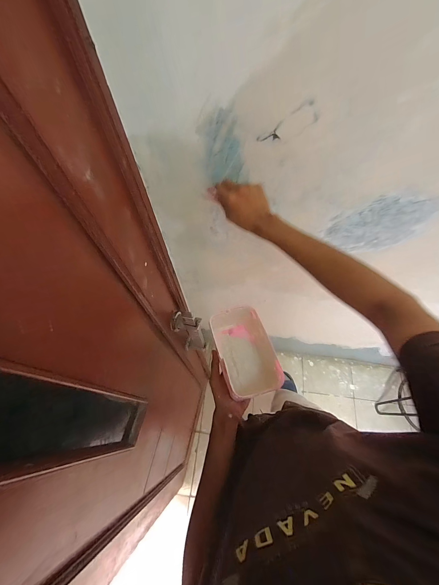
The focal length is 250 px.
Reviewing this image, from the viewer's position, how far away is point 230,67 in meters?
0.371

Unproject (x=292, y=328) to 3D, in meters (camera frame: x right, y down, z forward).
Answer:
(0.422, 0.207, 1.436)

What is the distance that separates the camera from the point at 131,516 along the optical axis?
576mm

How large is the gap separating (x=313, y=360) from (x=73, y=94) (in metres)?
1.657

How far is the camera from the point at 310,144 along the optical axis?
461 millimetres

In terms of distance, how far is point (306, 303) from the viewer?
4.557ft

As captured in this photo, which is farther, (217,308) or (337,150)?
(217,308)

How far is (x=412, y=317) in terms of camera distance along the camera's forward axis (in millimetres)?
357

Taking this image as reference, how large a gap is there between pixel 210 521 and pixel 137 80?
74.0 cm

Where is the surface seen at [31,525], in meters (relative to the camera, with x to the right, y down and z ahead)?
(-0.218, 0.270, 0.289)

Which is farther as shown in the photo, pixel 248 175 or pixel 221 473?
pixel 248 175

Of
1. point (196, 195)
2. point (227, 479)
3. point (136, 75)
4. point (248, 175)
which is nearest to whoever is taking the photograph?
point (136, 75)

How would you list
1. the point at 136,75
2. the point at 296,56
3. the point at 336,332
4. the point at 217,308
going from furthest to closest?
the point at 336,332, the point at 217,308, the point at 136,75, the point at 296,56

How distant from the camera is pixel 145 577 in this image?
131.0cm

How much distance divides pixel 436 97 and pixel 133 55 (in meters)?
0.474

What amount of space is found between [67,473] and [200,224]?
581 millimetres

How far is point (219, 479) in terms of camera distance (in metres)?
0.462

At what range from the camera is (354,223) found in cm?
60.3

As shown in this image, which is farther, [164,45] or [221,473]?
[221,473]

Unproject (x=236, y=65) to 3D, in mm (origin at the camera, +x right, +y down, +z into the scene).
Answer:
(25, -336, 368)

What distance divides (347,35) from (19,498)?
710 mm

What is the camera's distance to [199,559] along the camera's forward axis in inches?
15.60

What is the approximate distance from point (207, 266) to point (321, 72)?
58.4 cm
